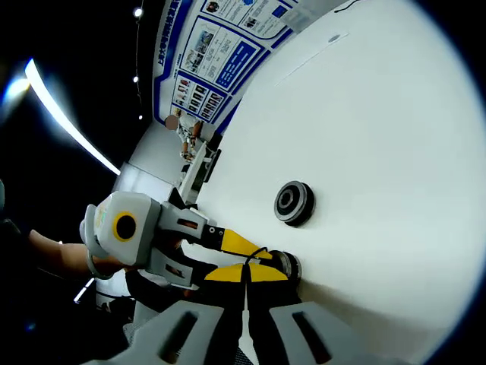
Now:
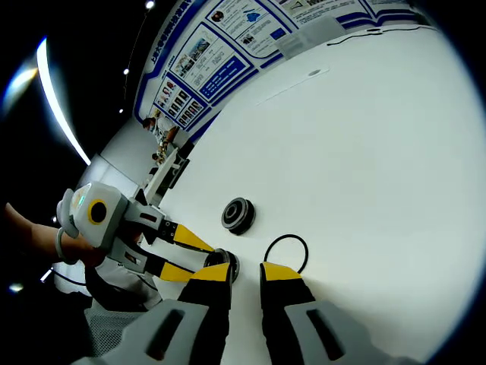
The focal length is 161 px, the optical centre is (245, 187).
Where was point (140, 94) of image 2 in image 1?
[156, 97]
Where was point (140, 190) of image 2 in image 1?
[174, 189]
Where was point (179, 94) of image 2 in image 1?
[196, 89]
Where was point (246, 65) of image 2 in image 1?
[256, 48]
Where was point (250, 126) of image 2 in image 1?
[281, 102]
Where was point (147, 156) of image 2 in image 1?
[177, 155]
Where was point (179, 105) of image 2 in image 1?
[198, 100]
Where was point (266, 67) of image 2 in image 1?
[278, 46]
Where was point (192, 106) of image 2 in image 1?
[212, 99]
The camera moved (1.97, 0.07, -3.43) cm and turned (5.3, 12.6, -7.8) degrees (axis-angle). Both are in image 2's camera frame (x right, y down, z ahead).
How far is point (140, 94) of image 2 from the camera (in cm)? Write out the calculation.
Same point in image 1: (156, 97)
Lens distortion: too large to triangulate
Depth by eye ≈ 265.4 cm
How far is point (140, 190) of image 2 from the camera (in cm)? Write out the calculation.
Same point in image 1: (174, 189)
Lens distortion: too large to triangulate
Depth by eye ≈ 55.0 cm
